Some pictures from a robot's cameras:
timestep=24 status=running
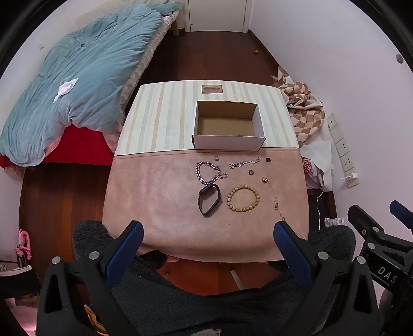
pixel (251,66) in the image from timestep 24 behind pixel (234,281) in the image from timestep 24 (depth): 587 mm
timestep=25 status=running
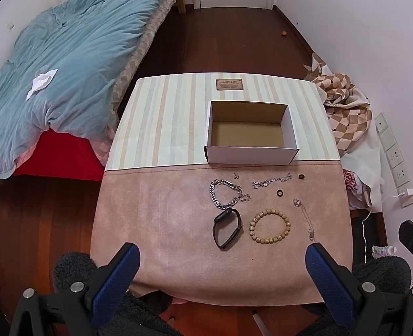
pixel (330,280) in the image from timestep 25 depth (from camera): 70 mm
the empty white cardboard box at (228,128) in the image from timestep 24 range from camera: 452 mm
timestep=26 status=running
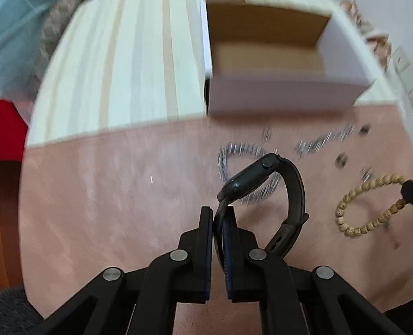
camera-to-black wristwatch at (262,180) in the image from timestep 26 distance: 112 mm
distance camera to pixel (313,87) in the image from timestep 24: 803 mm
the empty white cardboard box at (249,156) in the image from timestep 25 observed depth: 398 mm
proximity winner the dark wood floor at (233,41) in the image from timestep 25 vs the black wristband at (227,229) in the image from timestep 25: the black wristband
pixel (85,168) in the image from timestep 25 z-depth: 662 mm
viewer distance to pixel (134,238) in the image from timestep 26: 196 mm
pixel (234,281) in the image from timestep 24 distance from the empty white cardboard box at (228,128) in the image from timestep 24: 729 mm
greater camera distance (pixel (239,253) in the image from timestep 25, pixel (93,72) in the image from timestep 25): pixel (93,72) in the image from timestep 25
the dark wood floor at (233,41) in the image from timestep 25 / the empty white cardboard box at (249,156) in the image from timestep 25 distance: 1470 mm
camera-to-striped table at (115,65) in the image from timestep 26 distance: 248 mm
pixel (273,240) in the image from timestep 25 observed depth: 349 mm
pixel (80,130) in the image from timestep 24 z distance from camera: 450 mm
